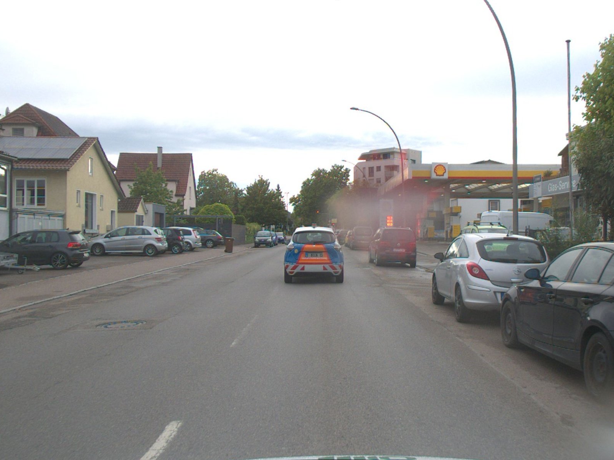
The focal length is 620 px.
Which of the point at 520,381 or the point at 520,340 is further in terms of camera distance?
the point at 520,340

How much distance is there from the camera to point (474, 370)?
21.6ft

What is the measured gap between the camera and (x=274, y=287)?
16052mm

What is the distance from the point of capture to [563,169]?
149 ft

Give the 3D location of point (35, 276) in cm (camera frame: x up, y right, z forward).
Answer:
(-145, -879, 2054)

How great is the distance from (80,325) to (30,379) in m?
3.90

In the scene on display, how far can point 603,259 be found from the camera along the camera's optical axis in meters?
6.18

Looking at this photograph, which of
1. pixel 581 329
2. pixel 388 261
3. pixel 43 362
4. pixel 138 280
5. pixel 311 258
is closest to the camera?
pixel 581 329

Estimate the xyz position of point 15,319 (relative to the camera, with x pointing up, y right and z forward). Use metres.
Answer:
(-1.57, -5.37, 11.73)

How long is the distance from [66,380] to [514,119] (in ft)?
53.5

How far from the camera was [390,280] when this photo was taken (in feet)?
60.3

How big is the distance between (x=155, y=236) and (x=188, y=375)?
28.9m

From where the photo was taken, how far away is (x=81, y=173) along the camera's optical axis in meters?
35.5

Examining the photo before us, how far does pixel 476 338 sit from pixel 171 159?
73.4 m

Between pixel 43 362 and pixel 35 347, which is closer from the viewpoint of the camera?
pixel 43 362

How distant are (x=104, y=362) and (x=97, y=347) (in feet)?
3.55

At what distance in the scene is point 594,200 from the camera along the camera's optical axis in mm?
13236

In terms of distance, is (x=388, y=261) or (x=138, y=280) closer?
(x=138, y=280)

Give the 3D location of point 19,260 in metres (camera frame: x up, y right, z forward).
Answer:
(-1.06, -10.34, 22.81)

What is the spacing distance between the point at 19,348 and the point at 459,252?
283 inches

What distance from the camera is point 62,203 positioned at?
1320 inches

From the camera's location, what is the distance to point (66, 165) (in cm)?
3345

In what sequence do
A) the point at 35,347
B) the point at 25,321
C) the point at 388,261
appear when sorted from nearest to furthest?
the point at 35,347
the point at 25,321
the point at 388,261
